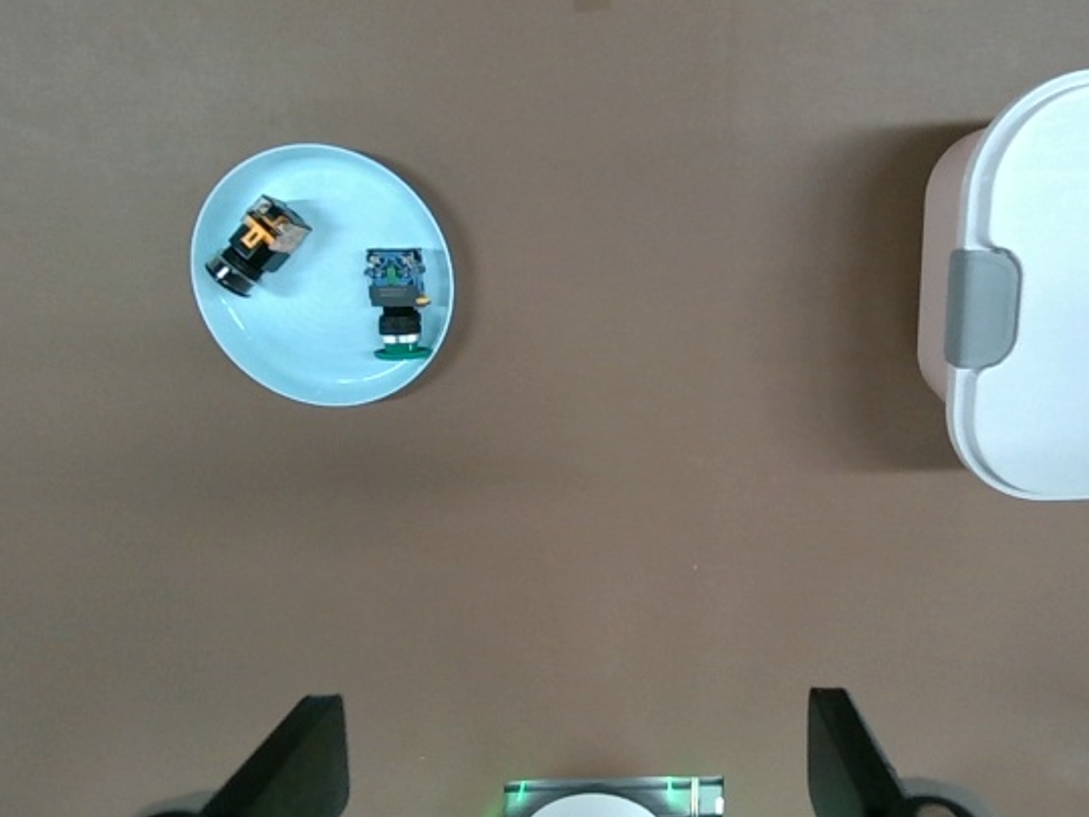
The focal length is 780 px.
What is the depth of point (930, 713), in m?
0.68
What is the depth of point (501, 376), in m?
0.59
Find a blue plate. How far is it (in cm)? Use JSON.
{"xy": [299, 335], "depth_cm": 58.1}
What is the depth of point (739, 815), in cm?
71.6
